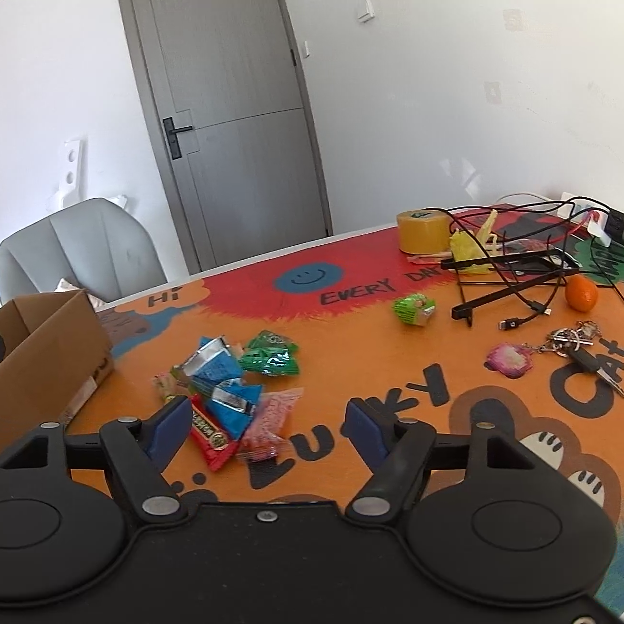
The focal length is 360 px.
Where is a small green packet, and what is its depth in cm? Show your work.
Location: (412, 306)
Endpoints: (405, 324), (420, 293)
Size in the image = sqrt((420 - 405)**2 + (324 - 293)**2) = 34 px
Real size ~ 3.2 cm
Depth = focal length * real size / size in the image = 360 * 3.2 / 34 = 33.9 cm
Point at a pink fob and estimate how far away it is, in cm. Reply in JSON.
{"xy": [510, 361], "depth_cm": 25.2}
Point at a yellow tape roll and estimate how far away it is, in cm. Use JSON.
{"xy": [422, 231], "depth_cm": 45.0}
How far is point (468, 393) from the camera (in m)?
0.242
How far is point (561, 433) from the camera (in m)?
0.180
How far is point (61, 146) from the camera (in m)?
1.503
